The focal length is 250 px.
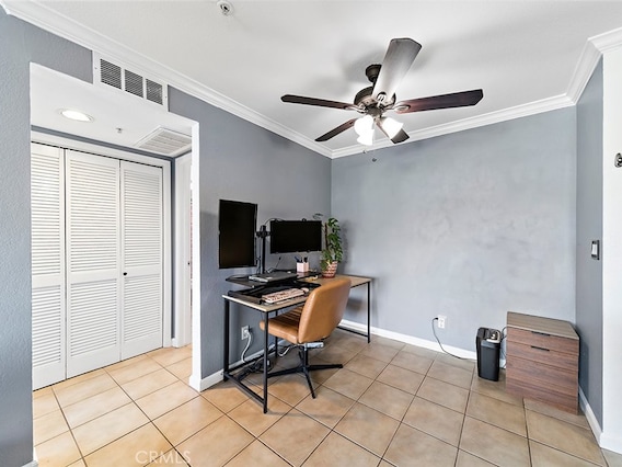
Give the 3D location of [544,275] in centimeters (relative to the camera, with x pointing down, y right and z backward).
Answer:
(38, 214, -217)

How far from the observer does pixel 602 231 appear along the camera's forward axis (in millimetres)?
1445

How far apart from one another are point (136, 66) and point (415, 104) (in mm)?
1897

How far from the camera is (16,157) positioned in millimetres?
1371

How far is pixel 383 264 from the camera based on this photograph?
3180mm

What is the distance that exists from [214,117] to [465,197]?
8.57ft

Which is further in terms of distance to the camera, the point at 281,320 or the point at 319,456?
the point at 281,320

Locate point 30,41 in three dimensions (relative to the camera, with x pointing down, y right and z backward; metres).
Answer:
(-1.03, -1.49, -1.41)

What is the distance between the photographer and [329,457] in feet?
4.80

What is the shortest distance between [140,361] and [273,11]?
10.6 feet

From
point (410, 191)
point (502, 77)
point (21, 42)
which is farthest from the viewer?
point (410, 191)

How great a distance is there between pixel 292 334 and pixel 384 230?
1.84 meters

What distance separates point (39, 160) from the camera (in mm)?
2209

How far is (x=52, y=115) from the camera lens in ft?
6.52

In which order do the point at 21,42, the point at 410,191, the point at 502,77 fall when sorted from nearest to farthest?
the point at 21,42, the point at 502,77, the point at 410,191

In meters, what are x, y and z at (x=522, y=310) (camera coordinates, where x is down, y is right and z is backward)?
(0.73, 2.01, -2.27)

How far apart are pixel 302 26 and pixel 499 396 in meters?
3.02

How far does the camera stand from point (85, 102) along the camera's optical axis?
1781mm

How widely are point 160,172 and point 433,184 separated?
3.12 meters

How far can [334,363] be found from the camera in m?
2.52

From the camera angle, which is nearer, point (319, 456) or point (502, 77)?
point (319, 456)

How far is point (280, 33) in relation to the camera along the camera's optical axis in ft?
4.94
